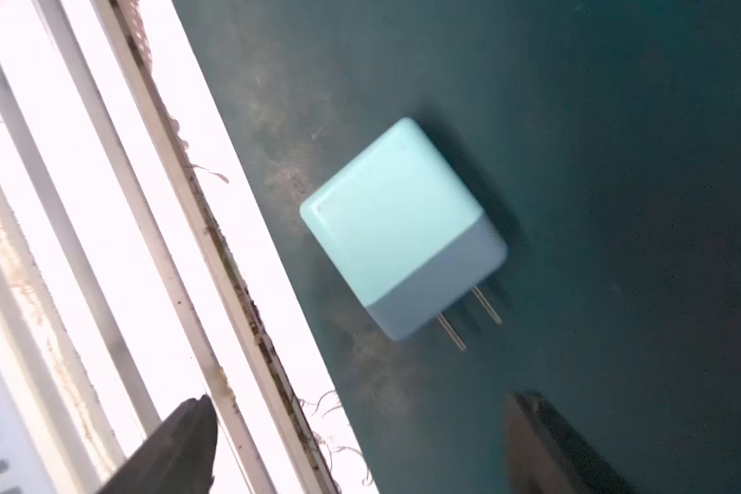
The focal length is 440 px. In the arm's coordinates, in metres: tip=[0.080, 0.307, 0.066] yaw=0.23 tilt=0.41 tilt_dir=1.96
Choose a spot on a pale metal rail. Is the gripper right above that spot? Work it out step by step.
Pale metal rail: at (106, 215)
Spot straight below the gripper: (375, 341)
Gap right in the image: about -0.096 m
Gap up in the image: about 0.039 m
Image right, in the arm's axes = (cos(yaw), sin(yaw)) = (cos(0.23), sin(0.23)) = (0.974, 0.228)
Image up, in the arm's axes = (-sin(yaw), cos(yaw)) = (-0.228, 0.974)
Move = gap right * image right + gap up * image up = -0.096 * (0.974, 0.228) + 0.039 * (-0.228, 0.974) = (-0.102, 0.016) m
Goal = tip + move = (0.080, 0.307) + (-0.102, 0.016) = (-0.022, 0.323) m
Length of the move = sqrt((-0.102)^2 + 0.016^2) = 0.103 m
Lined up (within 0.02 m)? 0.103 >= 0.02, so no
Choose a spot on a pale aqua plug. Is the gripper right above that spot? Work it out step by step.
Pale aqua plug: at (401, 228)
Spot straight below the gripper: (375, 341)
Gap right in the image: about 0.007 m
Gap up in the image: about 0.040 m
Image right, in the arm's axes = (cos(yaw), sin(yaw)) = (cos(0.23), sin(0.23)) = (0.974, 0.228)
Image up, in the arm's axes = (-sin(yaw), cos(yaw)) = (-0.228, 0.974)
Move = gap right * image right + gap up * image up = 0.007 * (0.974, 0.228) + 0.040 * (-0.228, 0.974) = (-0.002, 0.041) m
Goal = tip + move = (0.080, 0.307) + (-0.002, 0.041) = (0.078, 0.348) m
Length of the move = sqrt((-0.002)^2 + 0.041^2) = 0.041 m
Lined up (within 0.02 m)? 0.041 >= 0.02, so no
